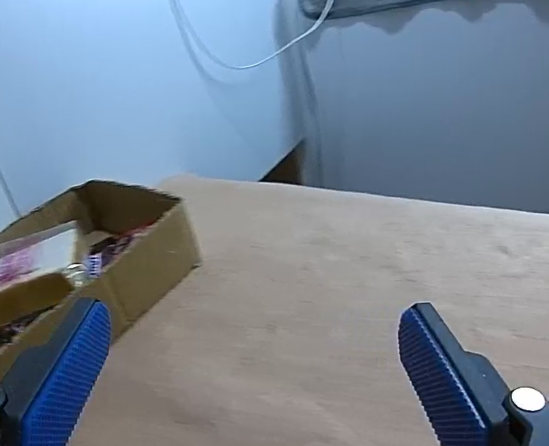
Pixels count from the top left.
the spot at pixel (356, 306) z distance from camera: 32.7 cm.
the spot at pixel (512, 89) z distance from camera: 67.7 cm.
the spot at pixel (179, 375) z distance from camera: 29.5 cm.
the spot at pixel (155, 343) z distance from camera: 32.7 cm.
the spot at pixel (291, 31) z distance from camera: 81.3 cm.
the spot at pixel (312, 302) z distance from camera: 34.0 cm.
